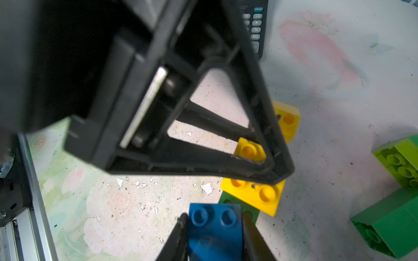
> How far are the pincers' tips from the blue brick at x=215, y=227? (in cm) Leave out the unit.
1.7
